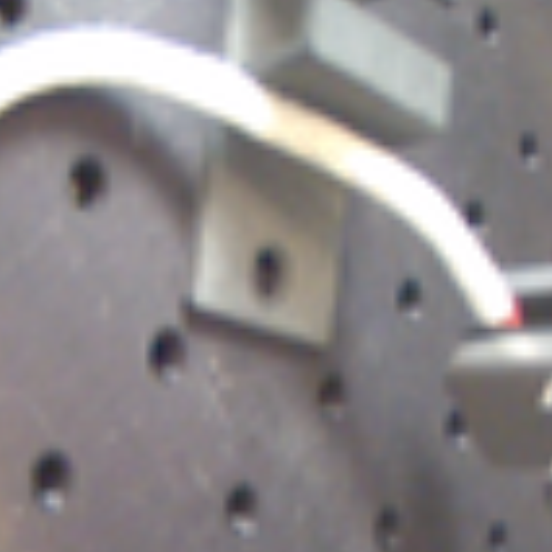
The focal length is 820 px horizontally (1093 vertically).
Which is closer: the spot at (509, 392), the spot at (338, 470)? spot at (509, 392)
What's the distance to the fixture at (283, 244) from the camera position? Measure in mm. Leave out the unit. 139
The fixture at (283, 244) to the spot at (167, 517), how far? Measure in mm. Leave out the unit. 39
